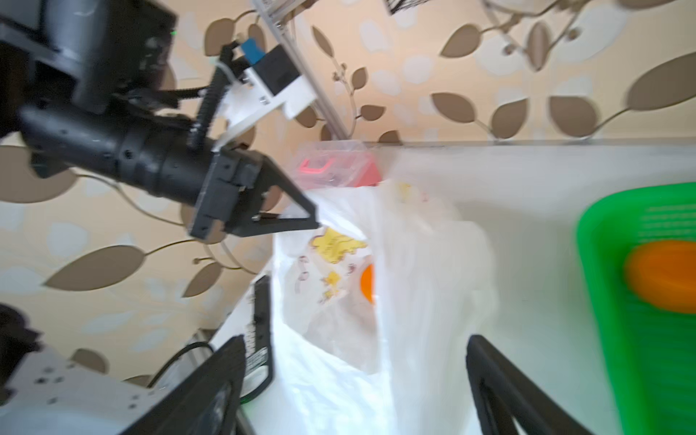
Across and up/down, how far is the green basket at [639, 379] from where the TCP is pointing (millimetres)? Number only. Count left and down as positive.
(-288, 164)
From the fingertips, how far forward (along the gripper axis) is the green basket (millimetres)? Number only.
90
